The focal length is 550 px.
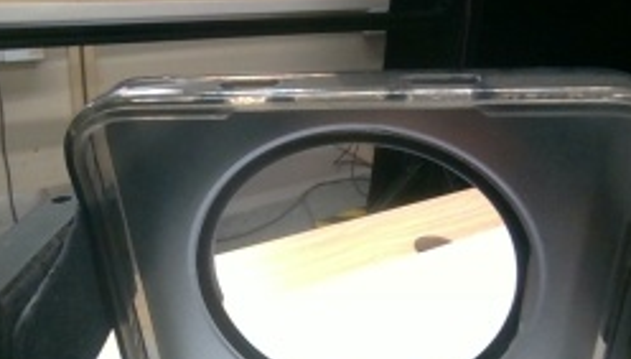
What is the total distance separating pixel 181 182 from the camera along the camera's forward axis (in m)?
0.075

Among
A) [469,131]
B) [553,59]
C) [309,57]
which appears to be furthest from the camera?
[309,57]

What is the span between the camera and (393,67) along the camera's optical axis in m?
1.488

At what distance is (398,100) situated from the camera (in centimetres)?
7.1

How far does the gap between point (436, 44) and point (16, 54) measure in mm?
1058

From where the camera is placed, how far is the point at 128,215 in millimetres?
77

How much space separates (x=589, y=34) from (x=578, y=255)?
1512 millimetres

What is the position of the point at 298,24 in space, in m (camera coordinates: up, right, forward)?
(0.353, -0.039, 1.249)

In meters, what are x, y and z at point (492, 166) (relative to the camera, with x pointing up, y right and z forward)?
(0.002, 0.023, 0.073)

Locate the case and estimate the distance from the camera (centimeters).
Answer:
[596, 288], 7.9 centimeters

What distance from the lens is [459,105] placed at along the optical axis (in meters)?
0.071

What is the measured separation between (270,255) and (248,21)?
78.8cm

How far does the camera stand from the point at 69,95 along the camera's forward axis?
4.458ft

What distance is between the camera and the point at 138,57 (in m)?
1.450

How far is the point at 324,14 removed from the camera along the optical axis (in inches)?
50.98

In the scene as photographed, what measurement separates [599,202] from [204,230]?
0.176 ft

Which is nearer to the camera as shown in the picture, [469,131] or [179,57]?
[469,131]

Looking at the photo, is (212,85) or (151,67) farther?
(151,67)
